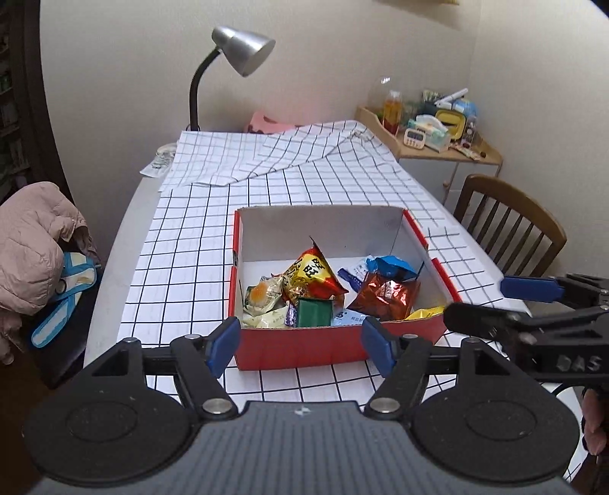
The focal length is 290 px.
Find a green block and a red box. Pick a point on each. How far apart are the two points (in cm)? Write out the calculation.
Green block: pixel (314, 312), depth: about 38.0 cm
Red box: pixel (305, 350), depth: about 31.6 cm
Gap across the image: about 3.5 cm
Depth gap = 38.0 - 31.6 = 6.4 cm
Total distance = sqrt(gap across the image^2 + depth gap^2) = sqrt(3.5^2 + 6.4^2) = 7.3 cm
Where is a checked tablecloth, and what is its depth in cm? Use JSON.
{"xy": [190, 244], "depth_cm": 51.4}
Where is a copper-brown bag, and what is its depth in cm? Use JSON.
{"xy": [385, 295], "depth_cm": 38.3}
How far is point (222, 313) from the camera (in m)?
0.408
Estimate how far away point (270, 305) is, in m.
0.393
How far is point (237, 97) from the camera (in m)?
0.920
